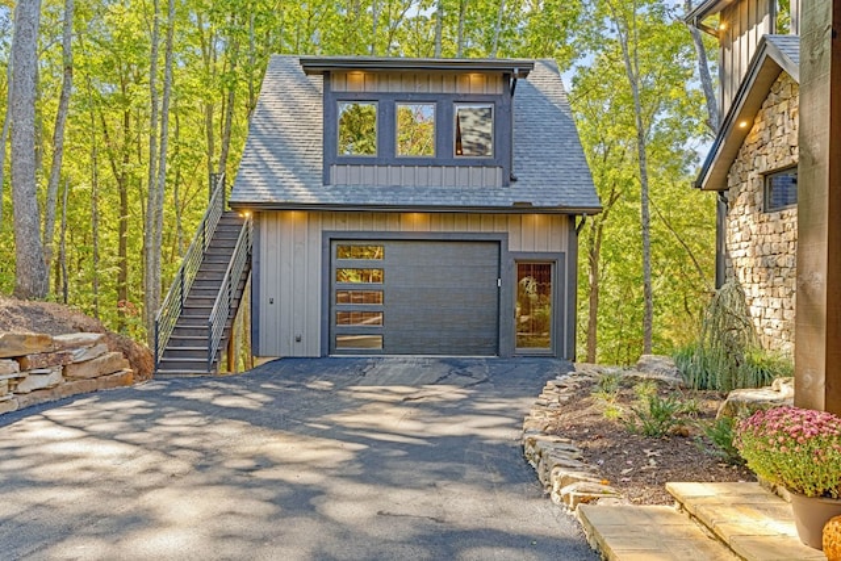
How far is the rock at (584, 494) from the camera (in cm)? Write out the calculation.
Edge pixels: (559, 501), (612, 487)
Physical size ≈ 33.6 cm
Apparent size = sqrt((612 - 559)^2 + (501 - 487)^2) = 55 px
Focal length ≈ 610 px
Distance from the camera = focal length * physical size / apparent size = 610 * 33.6 / 55 = 372.7 cm
